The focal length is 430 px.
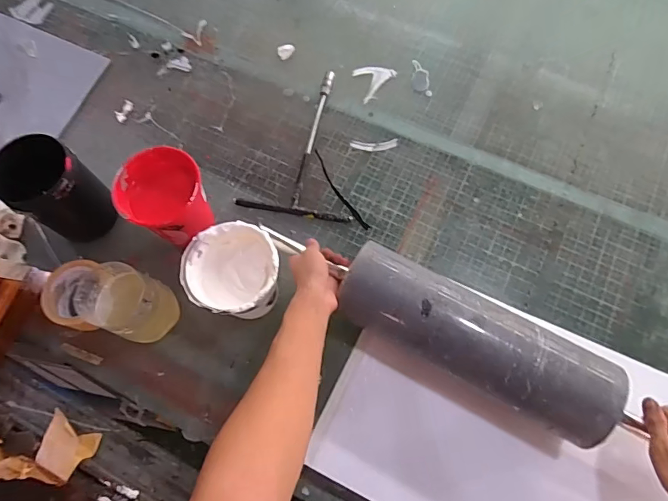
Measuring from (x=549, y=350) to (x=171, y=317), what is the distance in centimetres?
50.9

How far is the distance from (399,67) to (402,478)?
68.9 centimetres

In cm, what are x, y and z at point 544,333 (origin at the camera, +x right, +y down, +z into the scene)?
(26.6, 10.5, 54.6)

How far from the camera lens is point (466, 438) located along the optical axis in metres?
0.615

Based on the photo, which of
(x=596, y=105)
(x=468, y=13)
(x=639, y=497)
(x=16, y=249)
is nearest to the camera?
(x=639, y=497)

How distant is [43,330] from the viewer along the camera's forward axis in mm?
650

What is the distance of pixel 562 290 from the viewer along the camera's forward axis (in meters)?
0.663

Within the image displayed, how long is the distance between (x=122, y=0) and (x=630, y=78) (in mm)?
981

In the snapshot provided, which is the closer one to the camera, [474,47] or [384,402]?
[384,402]

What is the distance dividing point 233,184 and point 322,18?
1.285 feet

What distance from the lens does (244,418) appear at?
1.246 feet

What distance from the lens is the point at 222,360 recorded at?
0.635 metres

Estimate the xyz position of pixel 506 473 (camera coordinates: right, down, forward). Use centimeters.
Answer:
(23.9, 30.9, 59.9)

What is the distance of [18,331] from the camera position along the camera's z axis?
2.123 ft

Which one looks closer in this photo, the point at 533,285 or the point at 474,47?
the point at 533,285

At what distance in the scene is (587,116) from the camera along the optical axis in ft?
2.525

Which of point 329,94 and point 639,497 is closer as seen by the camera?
point 639,497

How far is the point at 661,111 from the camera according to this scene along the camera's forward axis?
30.47 inches

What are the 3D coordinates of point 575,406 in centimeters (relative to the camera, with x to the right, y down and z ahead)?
(28.3, 18.3, 50.6)

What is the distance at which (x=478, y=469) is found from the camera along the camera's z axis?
0.603 meters

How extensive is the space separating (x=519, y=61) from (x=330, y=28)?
0.363 meters

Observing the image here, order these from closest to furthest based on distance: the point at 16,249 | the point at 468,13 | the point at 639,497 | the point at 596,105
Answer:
1. the point at 639,497
2. the point at 16,249
3. the point at 596,105
4. the point at 468,13

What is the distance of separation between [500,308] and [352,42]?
57.6 cm
